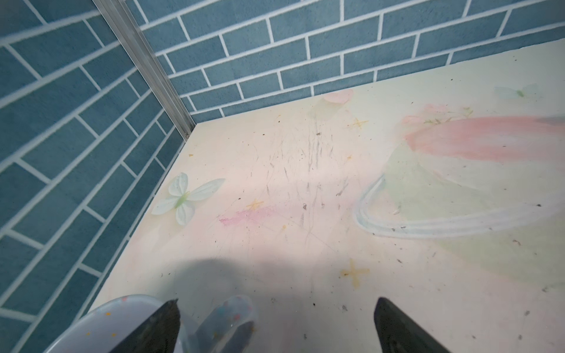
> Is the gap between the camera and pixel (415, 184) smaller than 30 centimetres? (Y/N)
Y
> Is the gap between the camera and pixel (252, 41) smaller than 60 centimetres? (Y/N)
Y
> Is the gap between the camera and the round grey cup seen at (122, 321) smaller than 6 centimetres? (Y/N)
N
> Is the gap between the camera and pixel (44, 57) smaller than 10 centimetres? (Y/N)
N
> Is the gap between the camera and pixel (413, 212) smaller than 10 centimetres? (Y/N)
N
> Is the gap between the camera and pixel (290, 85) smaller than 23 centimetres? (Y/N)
N
